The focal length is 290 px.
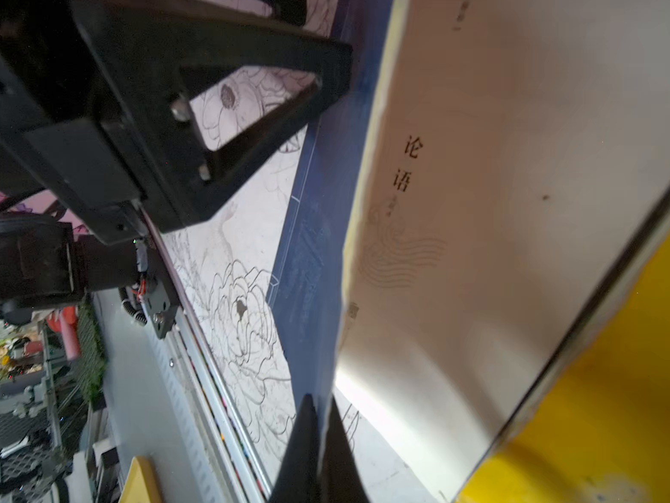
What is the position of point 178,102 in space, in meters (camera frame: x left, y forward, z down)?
(0.044, 0.076, -0.039)

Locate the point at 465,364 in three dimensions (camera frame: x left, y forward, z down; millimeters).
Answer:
(-51, 120, 42)

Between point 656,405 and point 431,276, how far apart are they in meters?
0.069

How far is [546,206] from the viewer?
99 mm

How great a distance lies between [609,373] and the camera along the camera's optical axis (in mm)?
94

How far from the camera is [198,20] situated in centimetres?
6.7

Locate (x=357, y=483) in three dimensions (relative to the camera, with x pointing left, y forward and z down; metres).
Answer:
(-0.004, 0.062, 0.046)

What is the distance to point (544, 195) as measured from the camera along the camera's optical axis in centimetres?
10.0

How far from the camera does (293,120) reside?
0.348 ft

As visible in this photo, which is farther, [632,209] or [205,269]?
[205,269]

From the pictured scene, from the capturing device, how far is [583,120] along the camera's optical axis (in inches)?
3.62

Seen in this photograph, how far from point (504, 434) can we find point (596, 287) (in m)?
0.059

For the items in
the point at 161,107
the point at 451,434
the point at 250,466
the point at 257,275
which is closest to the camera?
the point at 161,107

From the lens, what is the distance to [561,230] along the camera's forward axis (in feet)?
0.321

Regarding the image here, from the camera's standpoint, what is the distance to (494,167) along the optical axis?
108 mm

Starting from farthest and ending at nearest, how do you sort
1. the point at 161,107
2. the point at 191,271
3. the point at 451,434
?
the point at 191,271 → the point at 451,434 → the point at 161,107

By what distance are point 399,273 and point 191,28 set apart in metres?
0.111

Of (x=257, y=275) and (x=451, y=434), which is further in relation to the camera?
(x=257, y=275)

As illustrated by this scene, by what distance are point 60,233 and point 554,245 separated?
39.2 centimetres

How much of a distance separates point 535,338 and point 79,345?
0.841 m

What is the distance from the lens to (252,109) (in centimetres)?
19.5

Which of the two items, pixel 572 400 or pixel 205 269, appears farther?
pixel 205 269

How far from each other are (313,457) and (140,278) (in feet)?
1.152
